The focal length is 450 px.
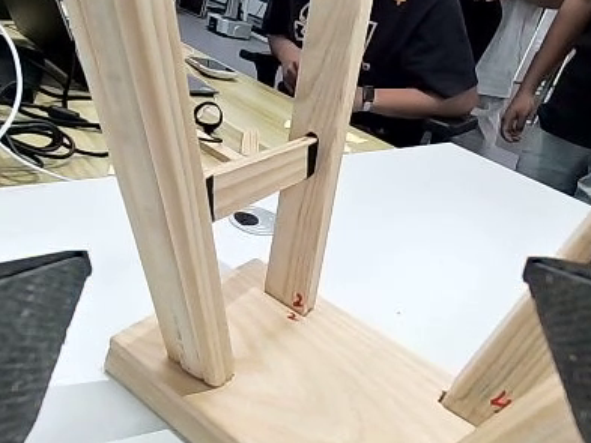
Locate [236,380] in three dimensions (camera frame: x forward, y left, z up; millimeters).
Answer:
(249, 33, -89)

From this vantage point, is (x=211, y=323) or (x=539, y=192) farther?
(x=539, y=192)

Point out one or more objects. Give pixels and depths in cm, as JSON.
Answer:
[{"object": "seat board", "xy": [280, 400], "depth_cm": 24.4}]

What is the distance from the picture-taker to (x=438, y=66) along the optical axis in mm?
1039

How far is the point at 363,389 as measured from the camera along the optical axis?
10.37 inches

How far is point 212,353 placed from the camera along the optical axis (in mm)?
230

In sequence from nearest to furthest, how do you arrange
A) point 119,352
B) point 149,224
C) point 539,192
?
point 149,224 < point 119,352 < point 539,192

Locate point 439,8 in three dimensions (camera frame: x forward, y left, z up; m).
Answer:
(1.032, -0.318, 0.466)

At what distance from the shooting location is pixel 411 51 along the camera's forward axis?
1.048 meters

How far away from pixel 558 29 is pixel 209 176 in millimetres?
1205

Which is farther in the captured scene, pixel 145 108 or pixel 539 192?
pixel 539 192

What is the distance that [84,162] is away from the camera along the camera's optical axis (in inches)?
20.44

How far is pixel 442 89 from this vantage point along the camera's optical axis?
104.0 cm

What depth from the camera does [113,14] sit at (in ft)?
0.466

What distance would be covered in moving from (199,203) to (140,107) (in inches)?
1.69

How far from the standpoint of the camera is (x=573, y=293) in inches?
3.10

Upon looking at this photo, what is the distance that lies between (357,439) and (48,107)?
0.553 metres

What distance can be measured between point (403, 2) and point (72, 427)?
42.01 inches
